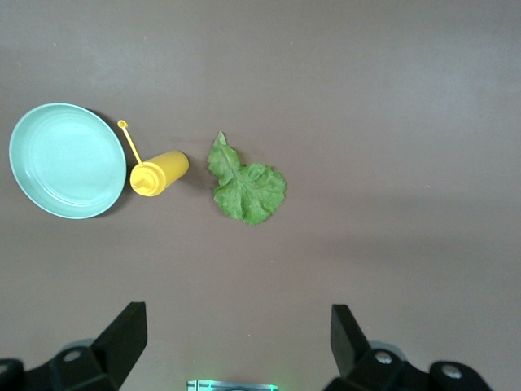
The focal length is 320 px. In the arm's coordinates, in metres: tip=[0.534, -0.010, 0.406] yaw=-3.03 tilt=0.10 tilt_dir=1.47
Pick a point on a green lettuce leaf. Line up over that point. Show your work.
Green lettuce leaf: at (250, 191)
Spot straight below the gripper: (259, 182)
Error right in the picture ~ -0.015 m
Error up in the picture ~ -0.014 m
Picture right, in the arm's axes = (cos(yaw), sin(yaw)) = (cos(-3.03), sin(-3.03)) = (-0.994, -0.111)
Picture up, in the arm's axes = (-sin(yaw), cos(yaw)) = (0.111, -0.994)
Move = error right * picture right + error up * picture up = -0.015 * (-0.994, -0.111) + (-0.014) * (0.111, -0.994) = (0.013, 0.016) m
New position = tip + move = (0.534, -0.010) + (0.013, 0.016) = (0.547, 0.006) m
Distance to move = sqrt(0.013**2 + 0.016**2) = 0.021 m
Lined up before moving (within 0.02 m)? 0.021 >= 0.02, so no
